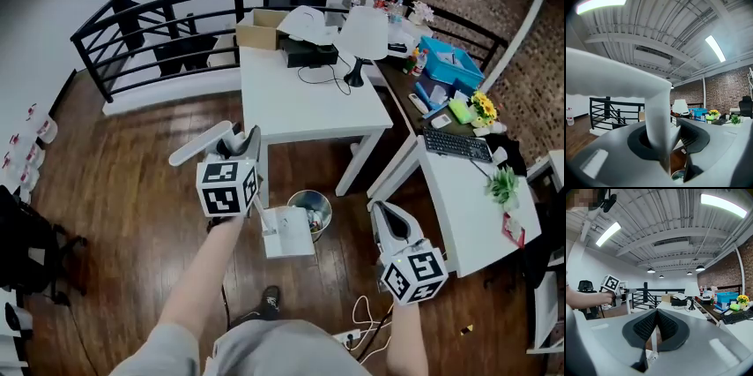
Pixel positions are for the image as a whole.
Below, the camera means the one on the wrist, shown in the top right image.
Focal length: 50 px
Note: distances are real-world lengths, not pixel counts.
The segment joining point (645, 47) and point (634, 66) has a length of 1.5 meters.
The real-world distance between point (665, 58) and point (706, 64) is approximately 2.2 meters.
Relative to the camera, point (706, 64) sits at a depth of 2.1 meters.
